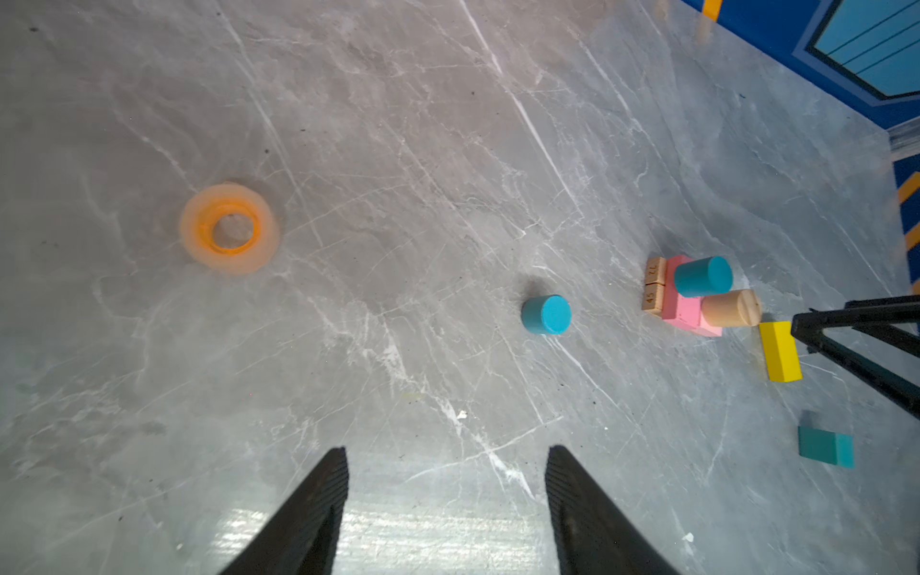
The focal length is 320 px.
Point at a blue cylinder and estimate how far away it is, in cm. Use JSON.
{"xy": [704, 278], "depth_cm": 27.2}
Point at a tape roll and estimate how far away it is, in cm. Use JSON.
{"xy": [225, 200], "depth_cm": 20.3}
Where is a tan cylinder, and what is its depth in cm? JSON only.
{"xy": [730, 310], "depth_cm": 28.1}
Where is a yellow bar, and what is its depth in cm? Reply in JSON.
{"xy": [784, 368], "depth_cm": 34.9}
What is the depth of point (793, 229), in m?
0.42
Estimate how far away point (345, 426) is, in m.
0.22
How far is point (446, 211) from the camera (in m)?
0.27
